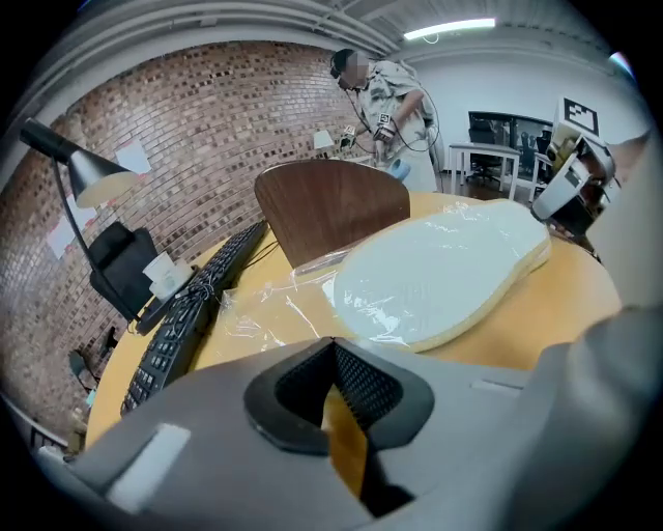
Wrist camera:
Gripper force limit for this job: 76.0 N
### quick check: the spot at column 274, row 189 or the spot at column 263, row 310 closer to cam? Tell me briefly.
The spot at column 274, row 189, it seems.

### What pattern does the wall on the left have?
Rows of bricks

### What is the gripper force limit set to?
76.0 N

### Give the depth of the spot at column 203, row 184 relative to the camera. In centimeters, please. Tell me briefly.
Estimated at 97 centimeters.

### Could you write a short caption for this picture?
A fisheye view from a gripper over a round-edged table, with a person standing in the room beyond.

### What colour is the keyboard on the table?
The keyboard is black.

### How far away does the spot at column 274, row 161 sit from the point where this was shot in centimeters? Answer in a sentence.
The spot at column 274, row 161 sits about 130 centimeters away.

